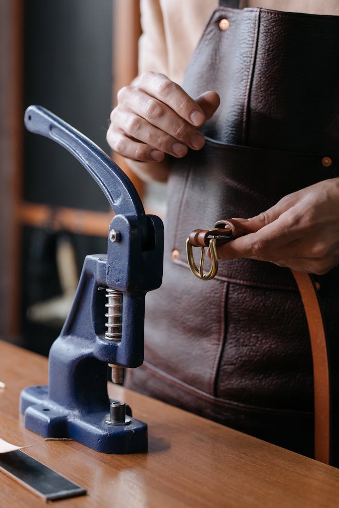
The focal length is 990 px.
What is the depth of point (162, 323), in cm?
121.9
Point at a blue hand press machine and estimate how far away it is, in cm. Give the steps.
Position in the image: (98, 314)
Opposite edges: (93, 448), (106, 156)
Span in the image = √((106 - 93)² + (448 - 156)²) = 292 px
Real span ≈ 29.6 cm
Depth = focal length × real span / span in the image = 990 × 29.6 / 292 = 100.4 cm
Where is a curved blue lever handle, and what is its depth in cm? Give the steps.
Position in the image: (88, 159)
Opposite edges: (30, 105), (143, 212)
Span in the image = √((143 - 30)² + (212 - 105)²) = 156 px
Real span ≈ 16.0 cm
Depth = focal length × real span / span in the image = 990 × 16.0 / 156 = 101.5 cm
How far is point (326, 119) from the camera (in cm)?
110.6
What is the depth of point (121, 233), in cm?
95.0
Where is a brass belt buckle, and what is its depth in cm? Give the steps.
Position in the image: (210, 243)
Opposite edges: (192, 273), (224, 220)
Span in the image = √((224 - 192)² + (273 - 220)²) = 62 px
Real span ≈ 6.1 cm
Depth = focal length × real span / span in the image = 990 × 6.1 / 62 = 97.4 cm
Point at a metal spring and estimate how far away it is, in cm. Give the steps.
Position in the image: (114, 315)
Opposite edges: (114, 289), (114, 340)
Span in the image = 340 - 289 = 51 px
Real span ≈ 5.1 cm
Depth = focal length × real span / span in the image = 990 × 5.1 / 51 = 99.0 cm
